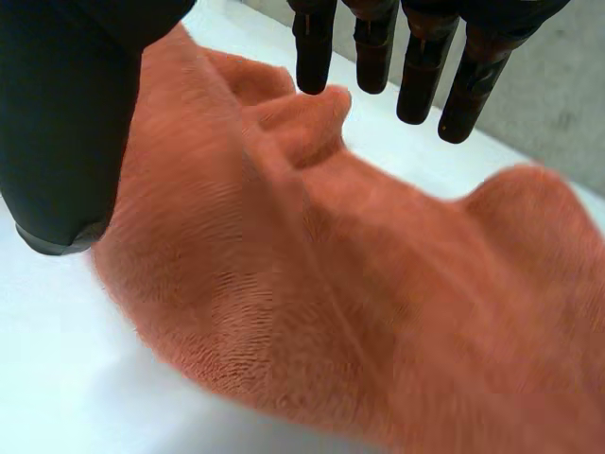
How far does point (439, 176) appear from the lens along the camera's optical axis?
427 millimetres

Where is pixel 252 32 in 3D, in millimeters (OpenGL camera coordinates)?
(-86, 353, -684)

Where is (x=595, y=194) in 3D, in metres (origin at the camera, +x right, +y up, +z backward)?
(0.447, 0.045, -0.557)

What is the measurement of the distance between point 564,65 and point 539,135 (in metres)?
0.10

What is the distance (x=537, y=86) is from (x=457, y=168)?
24.2 cm

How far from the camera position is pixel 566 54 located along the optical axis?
1.736 ft

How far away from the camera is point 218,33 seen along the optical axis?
608 mm

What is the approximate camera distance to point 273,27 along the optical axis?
0.77 metres

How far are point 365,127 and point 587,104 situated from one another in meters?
0.34

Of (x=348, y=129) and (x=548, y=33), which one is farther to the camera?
(x=548, y=33)

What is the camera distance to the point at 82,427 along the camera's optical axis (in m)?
0.17

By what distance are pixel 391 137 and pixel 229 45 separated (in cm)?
29.7

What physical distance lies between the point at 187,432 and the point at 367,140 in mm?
358

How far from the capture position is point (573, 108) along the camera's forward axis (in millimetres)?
543

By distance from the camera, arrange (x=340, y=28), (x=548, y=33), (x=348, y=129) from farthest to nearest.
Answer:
(x=340, y=28) → (x=548, y=33) → (x=348, y=129)

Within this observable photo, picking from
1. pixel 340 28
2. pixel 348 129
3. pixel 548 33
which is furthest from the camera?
pixel 340 28

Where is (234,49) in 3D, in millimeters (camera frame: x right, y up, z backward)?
(-98, 265, -565)

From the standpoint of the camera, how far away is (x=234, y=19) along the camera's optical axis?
725 millimetres

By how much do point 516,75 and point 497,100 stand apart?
4.4cm

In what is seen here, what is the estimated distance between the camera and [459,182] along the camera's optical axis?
43.3 centimetres

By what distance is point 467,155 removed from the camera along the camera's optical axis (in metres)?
0.51

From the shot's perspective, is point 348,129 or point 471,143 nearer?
point 348,129
